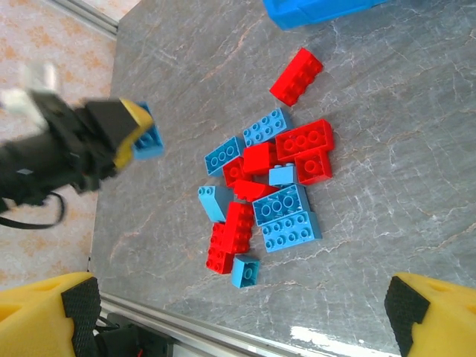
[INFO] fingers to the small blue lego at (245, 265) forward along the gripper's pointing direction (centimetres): 20.5
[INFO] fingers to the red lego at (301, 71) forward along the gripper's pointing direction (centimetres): 29.3
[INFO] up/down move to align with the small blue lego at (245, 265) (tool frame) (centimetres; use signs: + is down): 18.4
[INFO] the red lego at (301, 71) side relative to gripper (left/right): right
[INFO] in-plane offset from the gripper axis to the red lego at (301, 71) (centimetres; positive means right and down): (7.1, -3.4)
